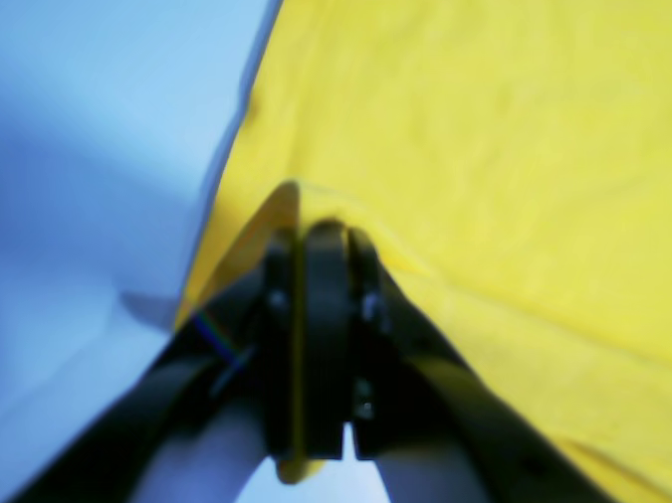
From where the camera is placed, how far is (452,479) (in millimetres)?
67

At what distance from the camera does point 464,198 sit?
23.1 cm

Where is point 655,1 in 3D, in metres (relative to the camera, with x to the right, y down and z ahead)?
(0.161, -0.126, 0.282)

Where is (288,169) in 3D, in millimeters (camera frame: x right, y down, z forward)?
(-19, -33, 217)

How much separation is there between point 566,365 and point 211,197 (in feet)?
0.526

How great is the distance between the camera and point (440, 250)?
22.6cm

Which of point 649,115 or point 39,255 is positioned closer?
point 39,255

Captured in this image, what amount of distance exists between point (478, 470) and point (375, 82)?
200 millimetres

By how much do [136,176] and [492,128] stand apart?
0.152m

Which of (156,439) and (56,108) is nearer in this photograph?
(156,439)

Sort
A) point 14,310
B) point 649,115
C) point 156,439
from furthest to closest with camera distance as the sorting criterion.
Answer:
point 649,115 > point 14,310 > point 156,439

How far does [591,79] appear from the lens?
263mm

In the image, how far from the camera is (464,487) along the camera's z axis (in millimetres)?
64

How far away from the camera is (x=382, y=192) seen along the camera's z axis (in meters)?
0.225

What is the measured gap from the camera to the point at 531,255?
9.26 inches

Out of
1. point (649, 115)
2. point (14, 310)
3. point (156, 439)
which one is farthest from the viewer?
point (649, 115)

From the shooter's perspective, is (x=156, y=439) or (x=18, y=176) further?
(x=18, y=176)

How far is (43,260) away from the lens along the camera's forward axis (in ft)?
0.627

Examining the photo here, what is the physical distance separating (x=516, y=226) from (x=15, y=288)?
19.9cm

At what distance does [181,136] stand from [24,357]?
10.0 centimetres

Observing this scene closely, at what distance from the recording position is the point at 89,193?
0.656 feet

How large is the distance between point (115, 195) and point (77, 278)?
0.034 metres

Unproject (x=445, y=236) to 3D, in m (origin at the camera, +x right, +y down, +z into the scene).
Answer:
(0.045, -0.006, 0.227)
